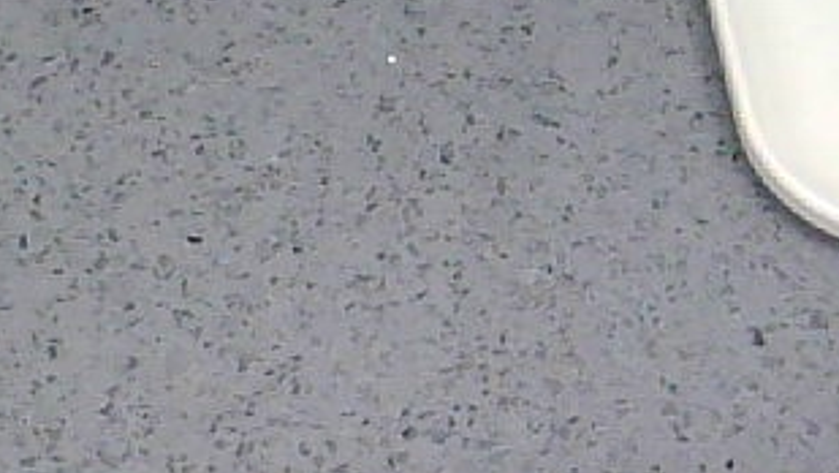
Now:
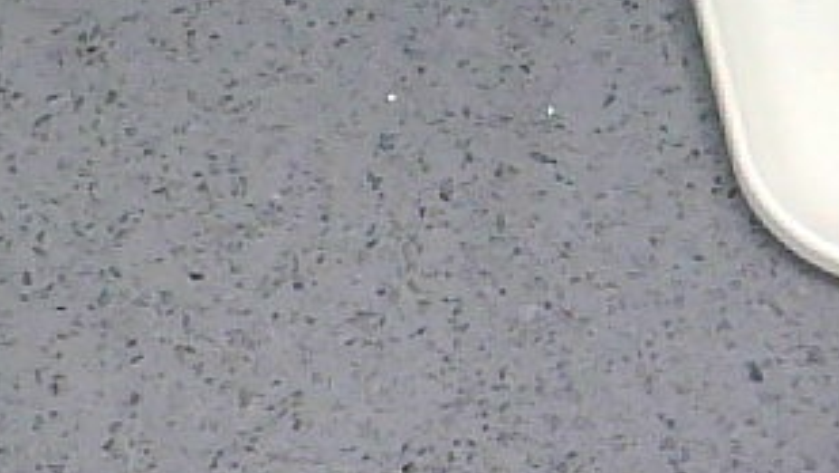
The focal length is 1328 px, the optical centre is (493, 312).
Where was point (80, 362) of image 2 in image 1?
[76, 327]
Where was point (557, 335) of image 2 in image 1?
[559, 299]
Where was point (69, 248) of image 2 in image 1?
[65, 211]
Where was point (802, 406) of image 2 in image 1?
[805, 371]
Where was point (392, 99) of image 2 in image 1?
[392, 60]
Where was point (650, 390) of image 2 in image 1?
[652, 354]
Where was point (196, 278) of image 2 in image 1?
[194, 242]
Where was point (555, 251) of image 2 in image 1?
[556, 215]
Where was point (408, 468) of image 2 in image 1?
[409, 433]
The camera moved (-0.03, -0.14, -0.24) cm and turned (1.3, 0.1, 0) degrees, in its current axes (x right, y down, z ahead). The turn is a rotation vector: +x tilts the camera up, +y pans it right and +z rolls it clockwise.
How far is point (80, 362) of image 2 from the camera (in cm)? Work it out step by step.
Match in image 1: (76, 327)
Lens distortion: small
Without the rotation = (76, 327) rotated by (-1.3, -0.1, 0) degrees = (73, 357)
Disparity in x = 73 − 80 = -7 px, too small to triangulate
Depth by eye ≈ 25.7 cm
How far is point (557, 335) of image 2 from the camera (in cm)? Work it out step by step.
Match in image 1: (559, 299)
Lens distortion: small
Without the rotation = (559, 299) rotated by (-1.3, -0.1, 0) degrees = (557, 329)
Disparity in y = 329 − 335 = -6 px, too small to triangulate
Depth by eye ≈ 26.6 cm
